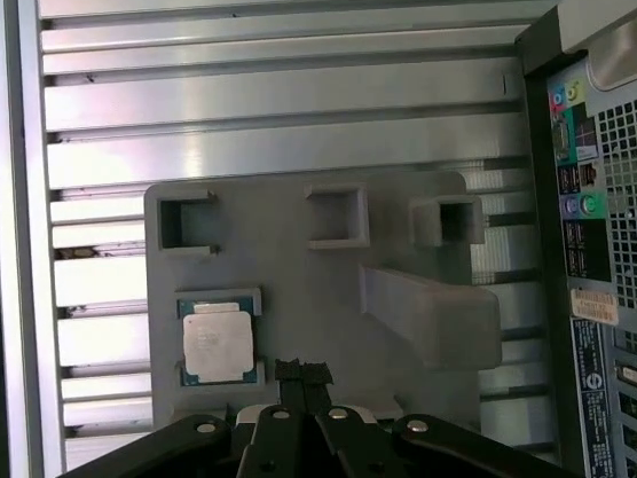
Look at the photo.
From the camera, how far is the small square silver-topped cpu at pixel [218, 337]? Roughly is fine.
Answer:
28 centimetres
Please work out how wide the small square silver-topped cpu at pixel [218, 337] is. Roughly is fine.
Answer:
4 centimetres
